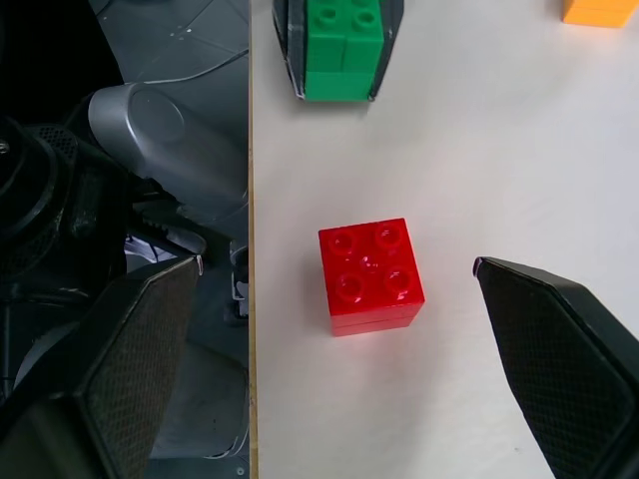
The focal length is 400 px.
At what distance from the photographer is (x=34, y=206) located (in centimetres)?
23.9

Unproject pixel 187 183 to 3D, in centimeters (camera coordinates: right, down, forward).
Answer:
(-12.4, -5.5, 38.3)

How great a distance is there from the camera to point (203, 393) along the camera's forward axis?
0.30 m

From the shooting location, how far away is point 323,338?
0.16 meters

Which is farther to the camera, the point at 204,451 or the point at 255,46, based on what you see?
the point at 204,451

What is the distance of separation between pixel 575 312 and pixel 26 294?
11.57 inches

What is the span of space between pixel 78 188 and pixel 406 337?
240mm

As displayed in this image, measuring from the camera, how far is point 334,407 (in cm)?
14.8

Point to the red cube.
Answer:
(371,275)

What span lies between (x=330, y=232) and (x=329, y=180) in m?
0.06

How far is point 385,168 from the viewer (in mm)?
189

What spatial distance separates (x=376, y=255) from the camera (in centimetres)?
13.1

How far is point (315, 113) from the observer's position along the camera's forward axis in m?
0.21

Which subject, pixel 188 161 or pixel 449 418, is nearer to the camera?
pixel 449 418

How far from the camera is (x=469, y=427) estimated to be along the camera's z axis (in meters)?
0.14

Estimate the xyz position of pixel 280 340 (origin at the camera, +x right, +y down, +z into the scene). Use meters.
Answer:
(-0.014, 0.041, 0.159)

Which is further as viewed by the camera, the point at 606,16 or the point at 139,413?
the point at 606,16

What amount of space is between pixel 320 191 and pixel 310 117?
4.5 centimetres
